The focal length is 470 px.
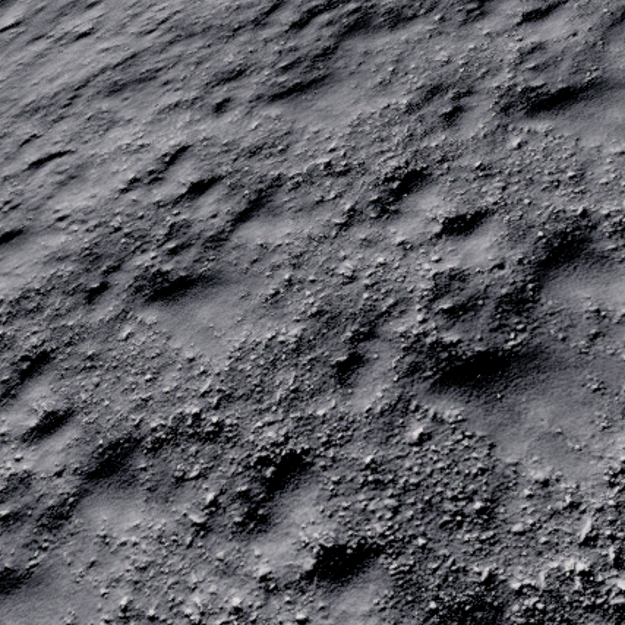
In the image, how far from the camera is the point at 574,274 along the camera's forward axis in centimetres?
524

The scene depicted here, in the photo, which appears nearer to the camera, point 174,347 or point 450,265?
point 450,265

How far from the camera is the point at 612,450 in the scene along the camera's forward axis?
4319mm

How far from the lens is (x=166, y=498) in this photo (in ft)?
16.7

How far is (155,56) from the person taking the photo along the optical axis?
10158 millimetres

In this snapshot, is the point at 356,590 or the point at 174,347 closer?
the point at 356,590

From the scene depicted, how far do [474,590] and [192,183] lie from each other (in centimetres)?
672

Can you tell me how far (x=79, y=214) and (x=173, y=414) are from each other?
14.7 feet

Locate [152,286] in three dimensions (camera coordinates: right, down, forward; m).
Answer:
(-2.33, -0.37, 6.76)

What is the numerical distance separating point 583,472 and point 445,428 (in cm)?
124

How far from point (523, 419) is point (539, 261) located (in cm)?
187

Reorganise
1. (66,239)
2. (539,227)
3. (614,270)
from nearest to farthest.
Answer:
1. (614,270)
2. (539,227)
3. (66,239)

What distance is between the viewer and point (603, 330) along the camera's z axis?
4.87 m

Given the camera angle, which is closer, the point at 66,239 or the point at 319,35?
the point at 66,239

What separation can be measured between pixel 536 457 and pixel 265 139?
19.9ft

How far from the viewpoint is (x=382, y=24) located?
8442 millimetres

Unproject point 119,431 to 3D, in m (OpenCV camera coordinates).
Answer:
(-2.41, 1.48, 5.67)

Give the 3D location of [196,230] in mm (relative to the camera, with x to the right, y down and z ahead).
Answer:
(-1768, -1226, 7110)

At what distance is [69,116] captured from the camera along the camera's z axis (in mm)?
9950

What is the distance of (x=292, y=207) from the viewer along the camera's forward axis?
6.84 meters

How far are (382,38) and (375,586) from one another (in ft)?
27.0

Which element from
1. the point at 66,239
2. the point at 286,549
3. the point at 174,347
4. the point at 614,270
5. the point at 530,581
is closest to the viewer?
the point at 530,581

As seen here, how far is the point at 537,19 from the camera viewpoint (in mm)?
7441
